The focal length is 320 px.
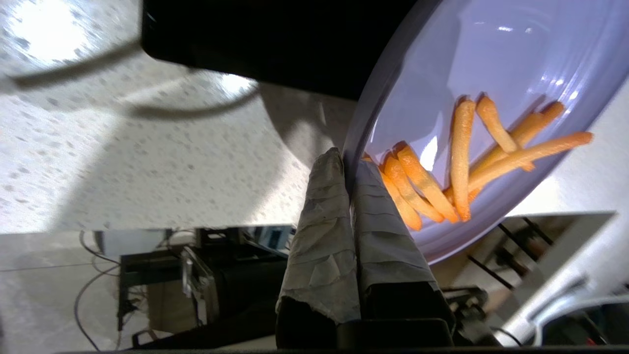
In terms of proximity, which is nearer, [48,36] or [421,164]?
[48,36]

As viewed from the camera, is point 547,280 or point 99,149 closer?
point 99,149

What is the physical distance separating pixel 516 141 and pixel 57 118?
23.9cm

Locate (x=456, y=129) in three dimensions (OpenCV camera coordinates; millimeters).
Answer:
(74, -26, 169)

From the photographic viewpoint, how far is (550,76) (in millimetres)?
183

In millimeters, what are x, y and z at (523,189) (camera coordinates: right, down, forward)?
(148, 8, 228)

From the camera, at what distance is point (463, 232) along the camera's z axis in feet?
0.73

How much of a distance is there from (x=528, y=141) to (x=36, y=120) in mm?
266

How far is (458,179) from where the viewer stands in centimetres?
18.0

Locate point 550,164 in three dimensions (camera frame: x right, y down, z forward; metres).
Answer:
(0.162, -0.009, 0.221)

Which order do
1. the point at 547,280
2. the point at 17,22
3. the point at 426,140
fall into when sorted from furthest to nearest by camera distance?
the point at 547,280, the point at 426,140, the point at 17,22

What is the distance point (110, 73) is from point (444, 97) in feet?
0.49

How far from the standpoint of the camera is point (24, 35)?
118 mm

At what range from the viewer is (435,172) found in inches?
7.35

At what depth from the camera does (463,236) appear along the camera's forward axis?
222mm

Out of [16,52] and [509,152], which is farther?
[509,152]

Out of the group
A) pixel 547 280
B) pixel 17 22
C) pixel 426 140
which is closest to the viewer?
pixel 17 22

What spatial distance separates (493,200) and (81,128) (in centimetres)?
24.9

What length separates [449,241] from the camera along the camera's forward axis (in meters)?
0.22

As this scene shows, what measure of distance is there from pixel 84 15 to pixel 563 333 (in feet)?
3.22

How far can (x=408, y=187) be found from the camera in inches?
6.57

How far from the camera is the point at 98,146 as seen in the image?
0.15m

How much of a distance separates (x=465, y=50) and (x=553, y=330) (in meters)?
0.86
